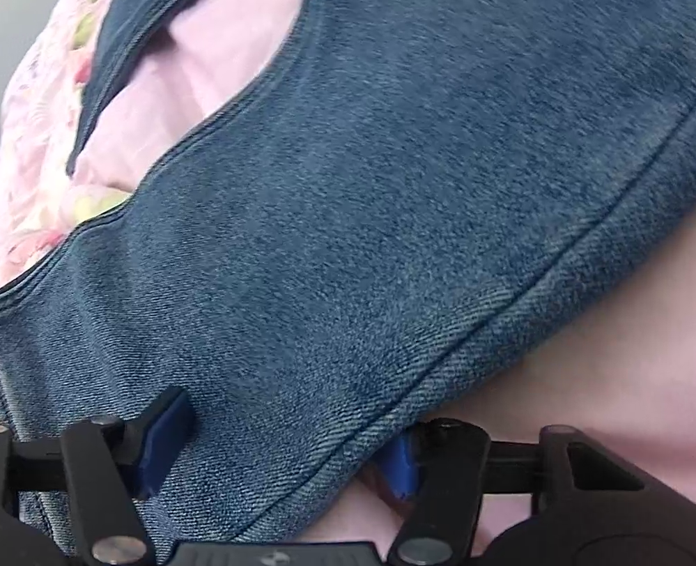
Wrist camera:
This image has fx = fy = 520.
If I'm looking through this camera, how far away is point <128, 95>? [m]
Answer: Close to 0.315 m.
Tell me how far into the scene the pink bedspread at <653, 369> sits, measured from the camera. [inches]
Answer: About 4.0 in.
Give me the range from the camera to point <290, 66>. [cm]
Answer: The depth is 21.2 cm.
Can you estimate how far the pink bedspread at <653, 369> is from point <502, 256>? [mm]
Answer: Roughly 46 mm in a straight line.
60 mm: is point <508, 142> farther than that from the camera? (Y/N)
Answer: Y
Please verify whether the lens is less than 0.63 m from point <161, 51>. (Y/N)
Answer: Y
